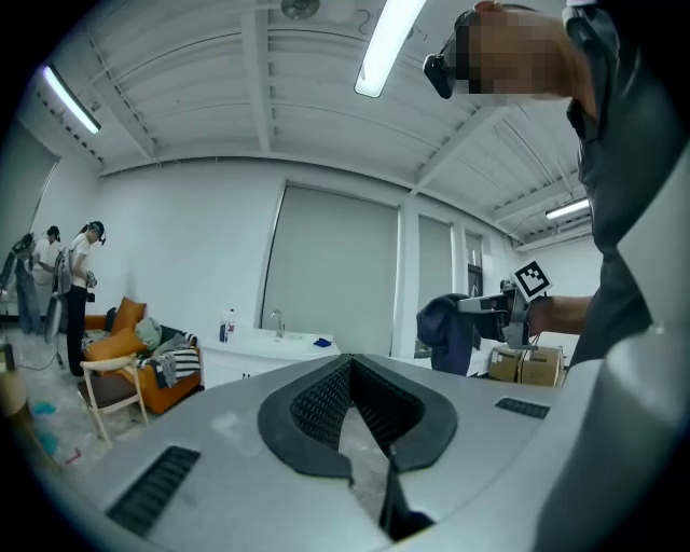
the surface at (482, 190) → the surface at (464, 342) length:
2.71 m
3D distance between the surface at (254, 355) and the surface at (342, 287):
1.13 m
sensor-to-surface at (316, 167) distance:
1.77 m
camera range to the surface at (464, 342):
0.27 m
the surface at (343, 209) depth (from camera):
1.97 m
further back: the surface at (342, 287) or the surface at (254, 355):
The surface at (342, 287)
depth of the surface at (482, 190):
1.83 m
